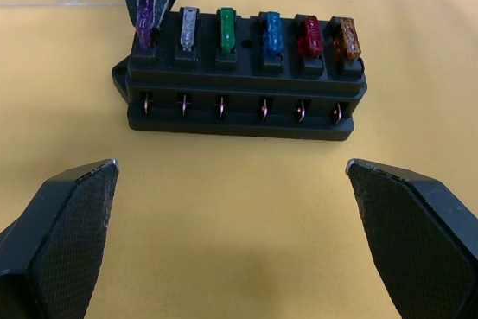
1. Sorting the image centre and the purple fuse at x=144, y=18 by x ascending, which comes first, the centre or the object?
the object
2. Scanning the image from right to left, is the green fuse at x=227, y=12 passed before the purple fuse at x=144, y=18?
yes
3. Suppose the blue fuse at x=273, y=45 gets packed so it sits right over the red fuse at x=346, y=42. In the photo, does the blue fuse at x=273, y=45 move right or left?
right
